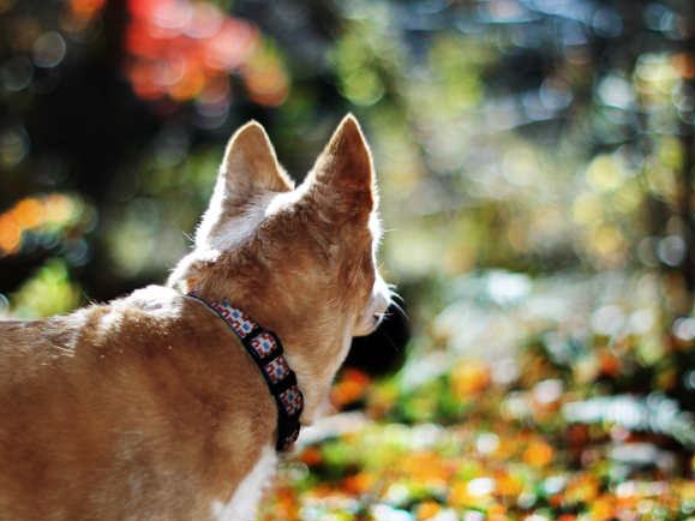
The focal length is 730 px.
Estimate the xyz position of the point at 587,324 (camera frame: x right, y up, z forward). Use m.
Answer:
(2.21, -0.60, 6.57)

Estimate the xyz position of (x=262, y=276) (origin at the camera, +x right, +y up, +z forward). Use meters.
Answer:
(-0.27, -0.05, 2.42)

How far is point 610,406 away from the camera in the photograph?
543 centimetres

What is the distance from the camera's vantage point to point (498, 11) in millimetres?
9844

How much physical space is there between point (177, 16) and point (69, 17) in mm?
1371

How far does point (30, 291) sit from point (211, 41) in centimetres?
506

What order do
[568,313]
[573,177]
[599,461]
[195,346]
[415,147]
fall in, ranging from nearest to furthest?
[195,346] < [599,461] < [568,313] < [573,177] < [415,147]

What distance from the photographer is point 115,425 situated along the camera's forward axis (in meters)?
2.25

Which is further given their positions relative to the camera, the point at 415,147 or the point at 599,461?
the point at 415,147

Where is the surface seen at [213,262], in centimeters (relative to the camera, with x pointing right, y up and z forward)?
(-43, 0, 247)

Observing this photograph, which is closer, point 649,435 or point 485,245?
point 649,435

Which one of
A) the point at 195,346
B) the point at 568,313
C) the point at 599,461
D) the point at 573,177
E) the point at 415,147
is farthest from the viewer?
the point at 415,147

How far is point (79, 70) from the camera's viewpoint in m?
10.3

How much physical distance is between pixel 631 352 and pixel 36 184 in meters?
7.49

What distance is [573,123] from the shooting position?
8.89 meters

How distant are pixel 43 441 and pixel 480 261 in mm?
6841

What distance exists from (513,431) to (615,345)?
1.20 meters

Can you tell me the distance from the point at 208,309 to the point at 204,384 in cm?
25

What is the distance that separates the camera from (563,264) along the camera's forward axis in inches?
311

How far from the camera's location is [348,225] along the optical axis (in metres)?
2.45

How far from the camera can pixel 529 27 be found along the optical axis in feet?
32.2

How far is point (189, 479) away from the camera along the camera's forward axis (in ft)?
7.37

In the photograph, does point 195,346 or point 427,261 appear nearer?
point 195,346
